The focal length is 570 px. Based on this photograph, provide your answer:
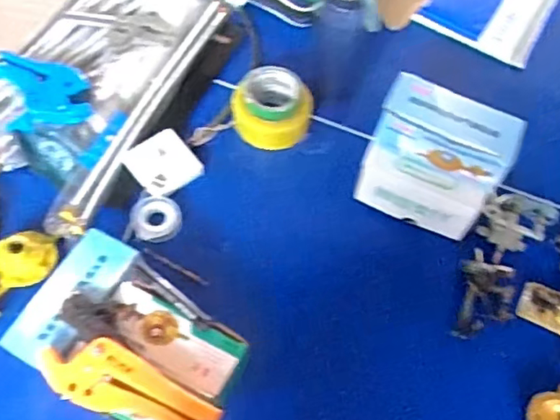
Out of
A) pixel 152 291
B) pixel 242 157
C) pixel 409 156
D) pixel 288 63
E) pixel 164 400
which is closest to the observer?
pixel 164 400

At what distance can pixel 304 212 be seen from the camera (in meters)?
0.88

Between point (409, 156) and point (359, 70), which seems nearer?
point (409, 156)

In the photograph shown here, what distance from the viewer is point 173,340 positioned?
0.68 metres

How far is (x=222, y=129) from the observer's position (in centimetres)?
91.4

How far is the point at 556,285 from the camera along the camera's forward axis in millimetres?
812

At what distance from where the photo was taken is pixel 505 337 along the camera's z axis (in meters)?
0.74

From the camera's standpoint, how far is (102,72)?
2.908 feet

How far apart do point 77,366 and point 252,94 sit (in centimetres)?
48.8

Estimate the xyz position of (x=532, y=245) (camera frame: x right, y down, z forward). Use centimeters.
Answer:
(37.1, 5.2, 82.3)

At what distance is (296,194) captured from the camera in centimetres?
88.2

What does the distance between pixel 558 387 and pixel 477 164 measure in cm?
31.4

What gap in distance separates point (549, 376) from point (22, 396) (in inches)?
27.52

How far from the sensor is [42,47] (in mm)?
960

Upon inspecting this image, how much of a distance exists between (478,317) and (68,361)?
517 mm

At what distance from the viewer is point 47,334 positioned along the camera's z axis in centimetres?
67.2

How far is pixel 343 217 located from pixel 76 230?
389mm

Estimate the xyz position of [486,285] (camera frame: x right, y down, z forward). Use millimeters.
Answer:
(279, 102, 754)

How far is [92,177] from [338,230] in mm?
372

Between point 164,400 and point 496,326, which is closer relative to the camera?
point 164,400

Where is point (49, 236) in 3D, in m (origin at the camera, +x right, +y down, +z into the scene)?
(-0.315, 0.037, 0.788)

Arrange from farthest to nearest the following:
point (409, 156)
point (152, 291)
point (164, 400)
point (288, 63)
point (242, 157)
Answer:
point (288, 63) → point (242, 157) → point (409, 156) → point (152, 291) → point (164, 400)

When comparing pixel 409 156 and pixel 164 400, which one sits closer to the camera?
pixel 164 400
